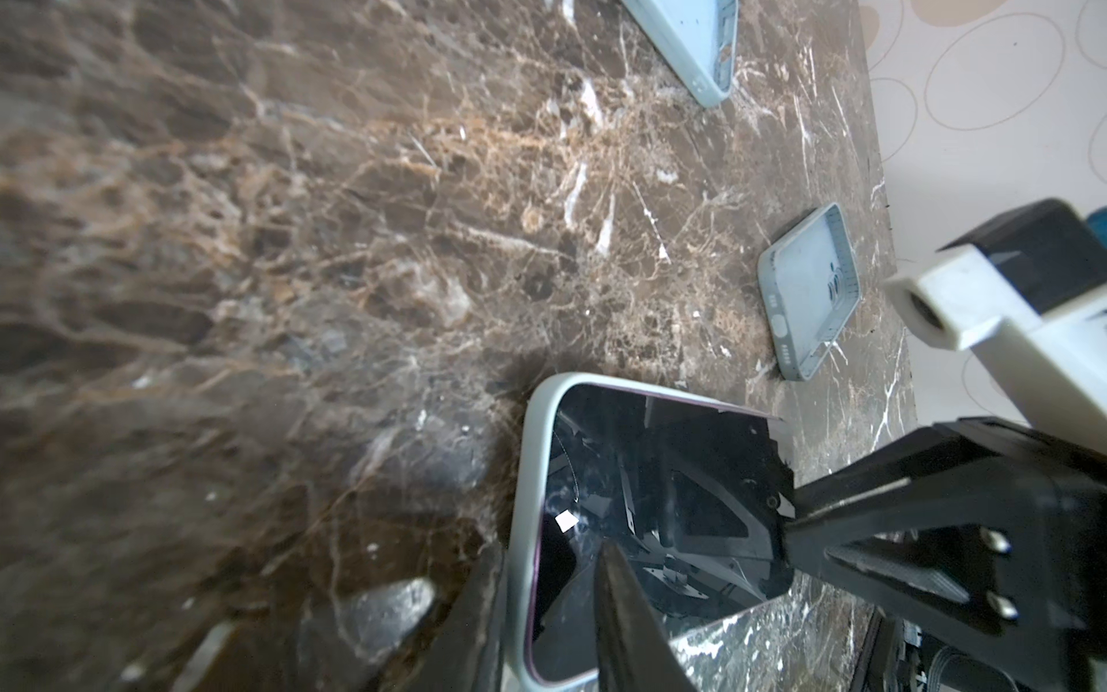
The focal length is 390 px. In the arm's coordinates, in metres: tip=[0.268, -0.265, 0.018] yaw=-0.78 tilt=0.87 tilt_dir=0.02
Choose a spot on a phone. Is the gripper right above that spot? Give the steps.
Phone: at (651, 467)
Spot straight below the gripper: (544, 569)
Offset right in the picture ≈ 0.043 m
Offset up in the picture ≈ 0.017 m
Picture right, in the arm's axes = (cos(yaw), sin(yaw)) = (cos(-0.78), sin(-0.78)) = (0.711, -0.703)
Picture up, in the arm's axes = (-sin(yaw), cos(yaw)) = (0.703, 0.711)
Move = offset right · picture right + offset up · picture up = 0.043 · (0.711, -0.703) + 0.017 · (0.703, 0.711) = (0.043, -0.018) m
Goal = tip + move = (0.268, -0.265) + (0.043, -0.018) = (0.311, -0.283) m
Distance to move = √(0.043² + (-0.018)²) = 0.047 m
Lined up (within 0.02 m)? 0.047 ≥ 0.02, so no
